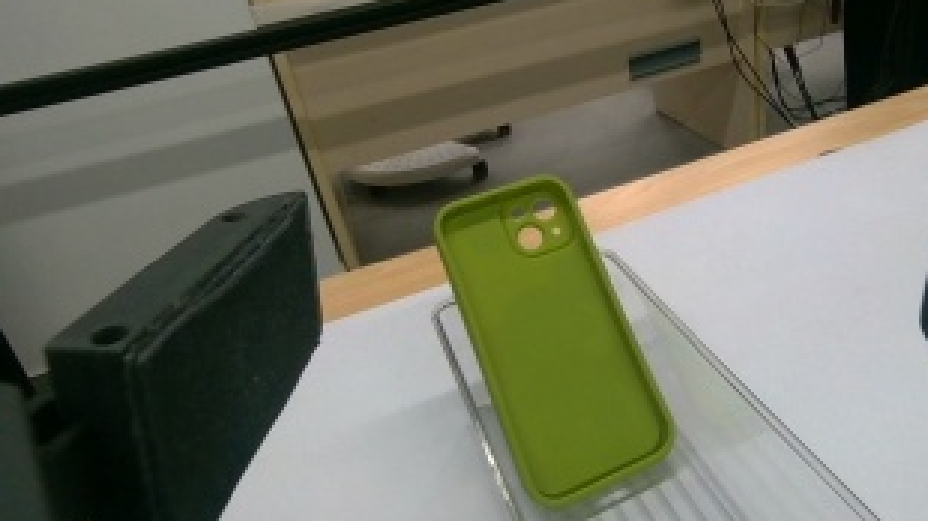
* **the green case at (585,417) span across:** 2.9 inches
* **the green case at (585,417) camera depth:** 12.1 inches
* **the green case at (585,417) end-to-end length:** 6.0 inches
